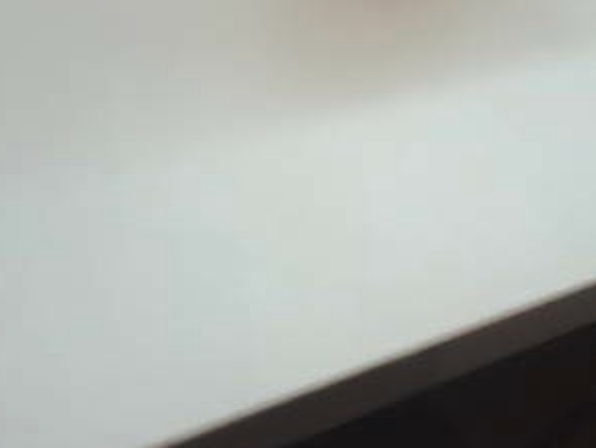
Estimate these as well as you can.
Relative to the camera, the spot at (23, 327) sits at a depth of 21 cm.
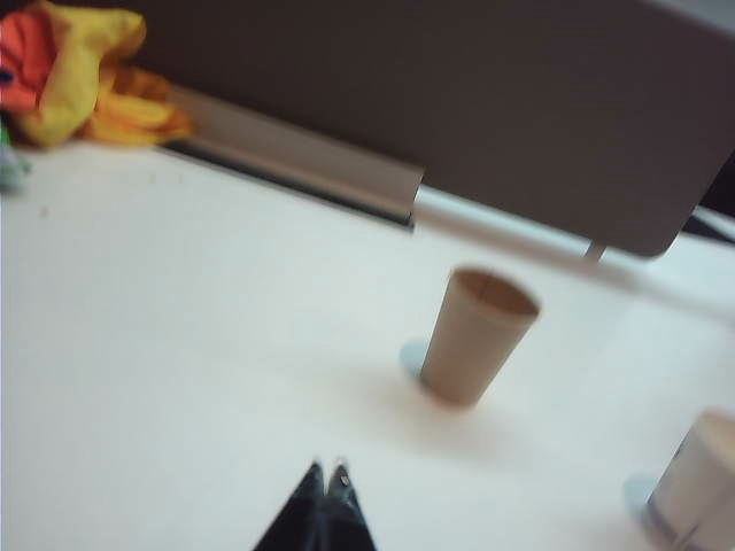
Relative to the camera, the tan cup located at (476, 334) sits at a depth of 37 cm.
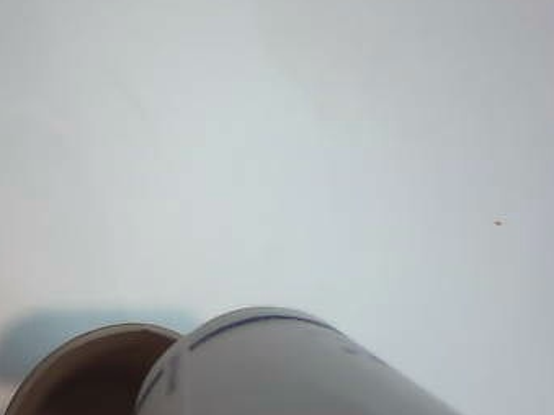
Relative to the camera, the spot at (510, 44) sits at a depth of 42 cm.
